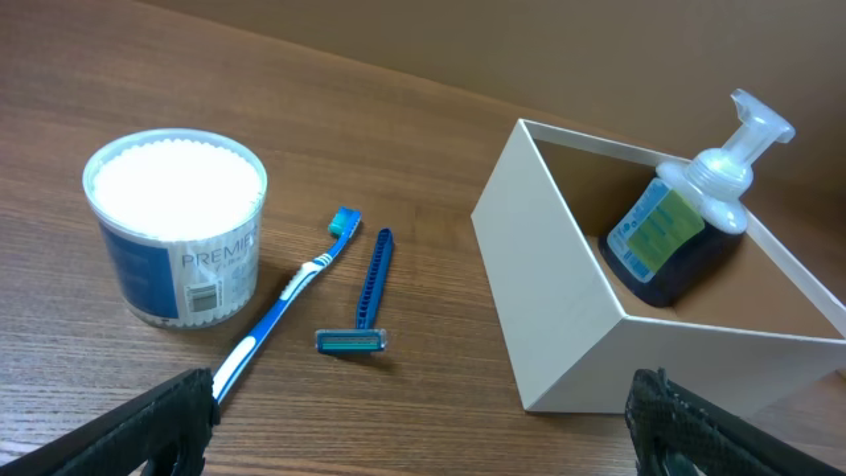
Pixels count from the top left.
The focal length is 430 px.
Input: If a banner gradually covered the image from the top down, which of the blue disposable razor seen at (362, 339) or the blue-and-white toothbrush seen at (348, 217) would be hidden first?
A) the blue-and-white toothbrush
B) the blue disposable razor
Output: A)
Input: If the gripper shifted slightly left, as seen from its camera, would its distance to the blue-and-white toothbrush seen at (348, 217) become smaller or larger?
A) larger
B) smaller
Output: B)
Input: If the photo were a map with north at the top, would the blue-and-white toothbrush seen at (348, 217) be south of the blue disposable razor seen at (362, 339)?
A) yes
B) no
Output: B)
